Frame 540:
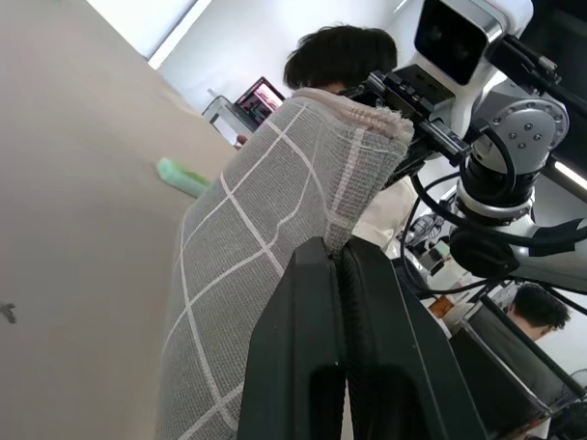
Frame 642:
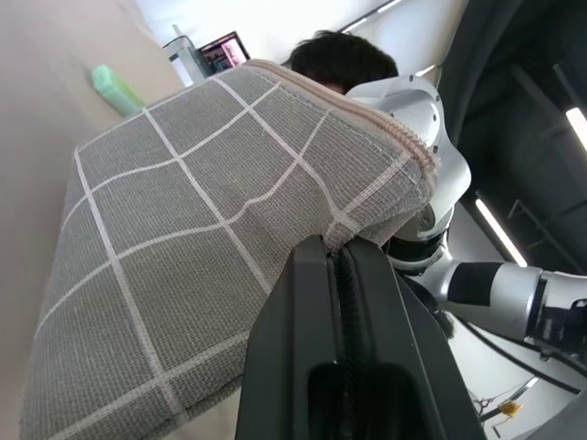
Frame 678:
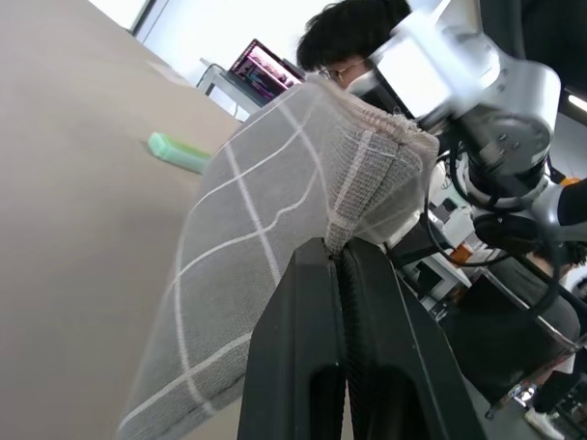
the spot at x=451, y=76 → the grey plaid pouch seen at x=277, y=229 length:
8.8cm
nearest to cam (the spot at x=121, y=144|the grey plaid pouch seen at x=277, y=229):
The grey plaid pouch seen at x=277, y=229
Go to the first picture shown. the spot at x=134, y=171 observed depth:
30.6cm
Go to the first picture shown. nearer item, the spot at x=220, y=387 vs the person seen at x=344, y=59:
The spot at x=220, y=387
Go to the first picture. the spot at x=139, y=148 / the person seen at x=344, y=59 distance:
60.6cm
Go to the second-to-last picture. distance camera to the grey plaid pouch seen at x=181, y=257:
11.2cm
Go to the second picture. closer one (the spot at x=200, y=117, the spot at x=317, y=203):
The spot at x=317, y=203
